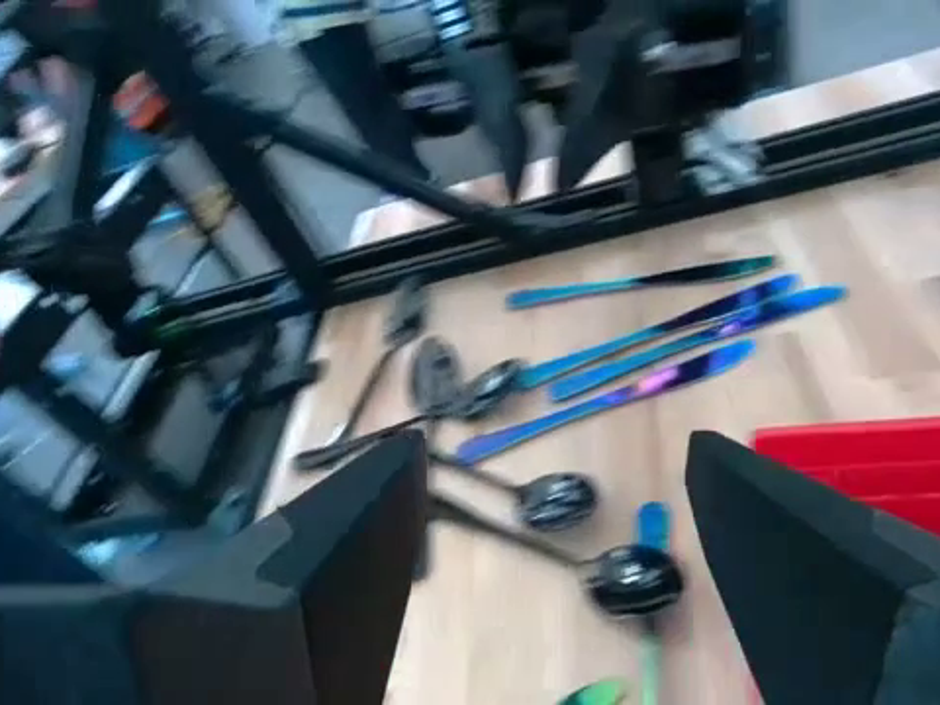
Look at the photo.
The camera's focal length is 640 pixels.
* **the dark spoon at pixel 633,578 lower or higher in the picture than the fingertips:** Lower.
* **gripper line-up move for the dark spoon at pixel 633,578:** 5.9 cm right, 17.7 cm down.
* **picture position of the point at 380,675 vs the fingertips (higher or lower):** Lower.
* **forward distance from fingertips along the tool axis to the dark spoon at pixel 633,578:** 17.8 cm.
